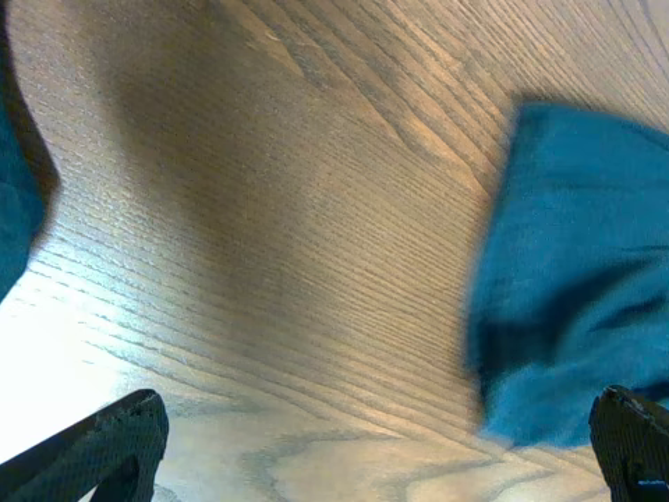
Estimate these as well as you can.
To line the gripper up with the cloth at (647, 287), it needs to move 24.8 cm right.
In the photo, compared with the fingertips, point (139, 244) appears higher.
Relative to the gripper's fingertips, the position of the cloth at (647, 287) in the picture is higher.
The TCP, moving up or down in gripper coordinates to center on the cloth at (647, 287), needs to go 14.2 cm down.
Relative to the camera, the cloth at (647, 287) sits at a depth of 41.8 cm.
